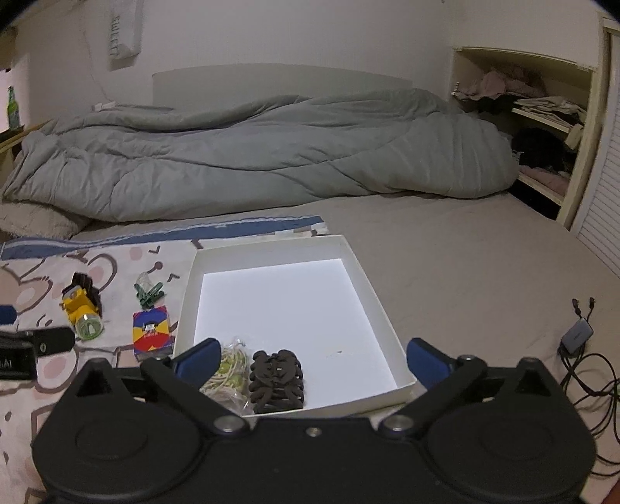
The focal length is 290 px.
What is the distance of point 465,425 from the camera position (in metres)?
0.051

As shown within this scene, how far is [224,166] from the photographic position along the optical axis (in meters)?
0.698

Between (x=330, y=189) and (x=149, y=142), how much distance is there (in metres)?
0.566

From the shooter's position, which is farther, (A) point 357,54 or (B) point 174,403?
(A) point 357,54

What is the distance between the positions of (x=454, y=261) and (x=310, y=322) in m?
0.365

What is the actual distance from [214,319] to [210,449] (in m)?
0.394

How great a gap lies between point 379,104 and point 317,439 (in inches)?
45.19

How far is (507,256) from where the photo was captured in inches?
24.13

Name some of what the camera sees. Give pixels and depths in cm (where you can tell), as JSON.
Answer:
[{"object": "grey duvet", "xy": [252, 154], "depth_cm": 71.5}, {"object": "white tray", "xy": [382, 306]}]

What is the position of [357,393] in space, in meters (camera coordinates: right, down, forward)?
(0.049, 0.149, 0.325)

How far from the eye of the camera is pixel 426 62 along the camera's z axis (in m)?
1.059

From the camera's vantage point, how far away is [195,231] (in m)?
0.596

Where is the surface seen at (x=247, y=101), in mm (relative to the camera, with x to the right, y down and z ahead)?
(-252, -613, 909)

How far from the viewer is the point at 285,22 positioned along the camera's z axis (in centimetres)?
85.2

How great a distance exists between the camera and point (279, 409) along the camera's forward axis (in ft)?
0.922

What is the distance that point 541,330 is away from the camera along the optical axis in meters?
0.421

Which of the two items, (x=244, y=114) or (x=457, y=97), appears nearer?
(x=244, y=114)

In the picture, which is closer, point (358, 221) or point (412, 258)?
point (412, 258)
